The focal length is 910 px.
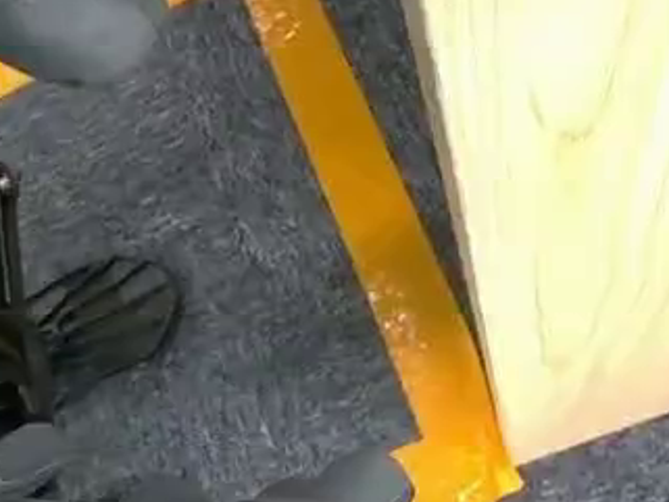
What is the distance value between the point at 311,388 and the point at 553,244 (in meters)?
0.492

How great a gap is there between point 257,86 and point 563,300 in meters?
0.580

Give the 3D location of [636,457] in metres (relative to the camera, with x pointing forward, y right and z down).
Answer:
(0.694, 0.211, 0.148)

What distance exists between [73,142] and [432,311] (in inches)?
15.35

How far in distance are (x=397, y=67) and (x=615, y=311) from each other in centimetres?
51.9

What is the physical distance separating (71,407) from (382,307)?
0.286 meters

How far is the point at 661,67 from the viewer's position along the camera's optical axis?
0.680ft

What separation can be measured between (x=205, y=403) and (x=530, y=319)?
1.509 ft

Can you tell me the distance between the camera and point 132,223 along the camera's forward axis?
0.835 m

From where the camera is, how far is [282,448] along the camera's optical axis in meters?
0.739

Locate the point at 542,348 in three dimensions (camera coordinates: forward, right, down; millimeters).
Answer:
(400, 85, 41)

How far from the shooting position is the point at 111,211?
0.844 m

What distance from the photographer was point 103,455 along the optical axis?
2.490 feet

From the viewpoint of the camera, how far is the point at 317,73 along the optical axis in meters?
0.869

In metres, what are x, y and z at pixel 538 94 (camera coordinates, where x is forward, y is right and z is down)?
(0.198, 0.041, -0.033)

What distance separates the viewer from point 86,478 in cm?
75.5

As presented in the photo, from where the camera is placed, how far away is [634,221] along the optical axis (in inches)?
11.50

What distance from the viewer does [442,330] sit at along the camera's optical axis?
0.761m
